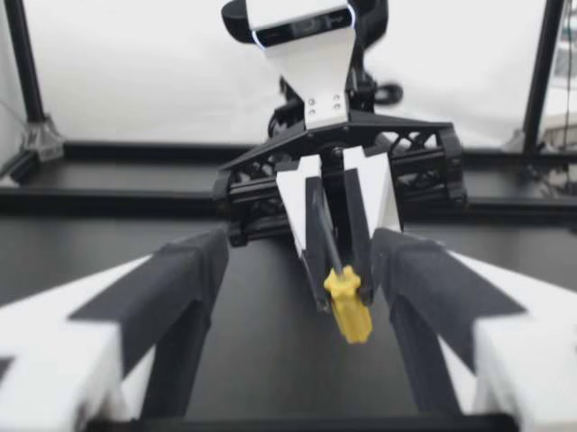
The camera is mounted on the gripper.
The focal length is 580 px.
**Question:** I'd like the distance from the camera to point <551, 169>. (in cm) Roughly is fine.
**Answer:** Depth: 83 cm.

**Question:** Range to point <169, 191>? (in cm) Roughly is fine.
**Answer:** It's roughly 72 cm from the lens.

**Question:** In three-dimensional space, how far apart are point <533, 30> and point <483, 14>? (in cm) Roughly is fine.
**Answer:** Around 7 cm.

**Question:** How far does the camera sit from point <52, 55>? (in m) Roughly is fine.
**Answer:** I'd estimate 0.84 m.

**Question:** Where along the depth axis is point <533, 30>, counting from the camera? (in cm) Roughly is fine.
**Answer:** Roughly 79 cm from the viewpoint.

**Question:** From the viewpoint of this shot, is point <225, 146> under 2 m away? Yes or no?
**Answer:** yes

